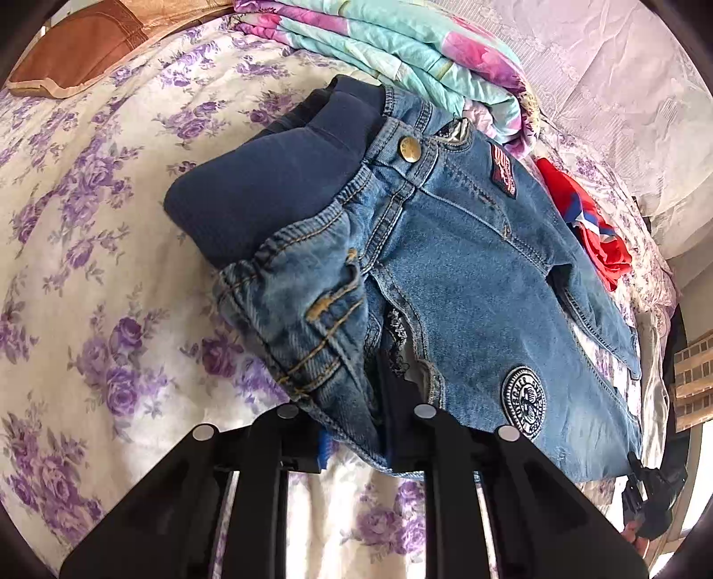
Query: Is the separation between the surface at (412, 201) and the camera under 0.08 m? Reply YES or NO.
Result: NO
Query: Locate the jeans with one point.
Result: (468, 276)
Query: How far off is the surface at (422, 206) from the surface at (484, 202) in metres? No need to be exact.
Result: 0.06 m
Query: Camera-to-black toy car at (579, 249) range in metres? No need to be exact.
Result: I don't see any black toy car in this image.
